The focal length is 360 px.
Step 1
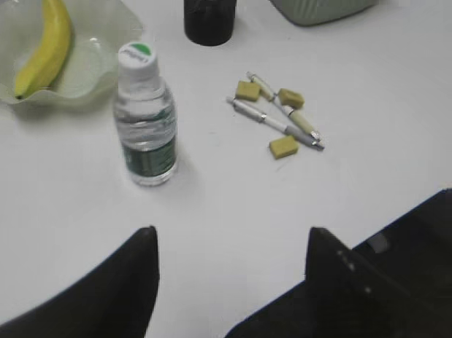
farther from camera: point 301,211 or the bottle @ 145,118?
Probably point 301,211.

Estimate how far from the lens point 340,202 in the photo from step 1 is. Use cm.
Looks like 42.6 cm.

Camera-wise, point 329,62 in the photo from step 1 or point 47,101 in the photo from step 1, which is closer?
That's point 47,101 in the photo from step 1.

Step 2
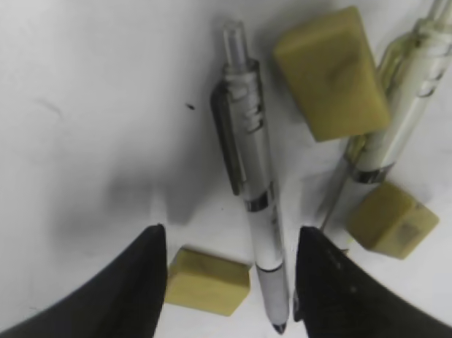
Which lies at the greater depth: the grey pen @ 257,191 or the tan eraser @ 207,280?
The farther one is the tan eraser.

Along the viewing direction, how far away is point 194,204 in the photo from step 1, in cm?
Its depth is about 40.7 cm.

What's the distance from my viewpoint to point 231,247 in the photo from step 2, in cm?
Around 15.3 cm.

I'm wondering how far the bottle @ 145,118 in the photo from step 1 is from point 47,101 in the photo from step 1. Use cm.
It's about 18.7 cm.

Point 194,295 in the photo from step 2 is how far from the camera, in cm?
15.3 cm from the camera.

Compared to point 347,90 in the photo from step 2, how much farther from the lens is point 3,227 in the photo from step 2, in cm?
3.9 cm.

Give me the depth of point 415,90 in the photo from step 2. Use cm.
10.6 cm or so.

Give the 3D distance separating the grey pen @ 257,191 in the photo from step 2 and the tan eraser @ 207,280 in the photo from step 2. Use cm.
Close to 4.9 cm.

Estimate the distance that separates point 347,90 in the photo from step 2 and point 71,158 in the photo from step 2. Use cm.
I get 9.0 cm.

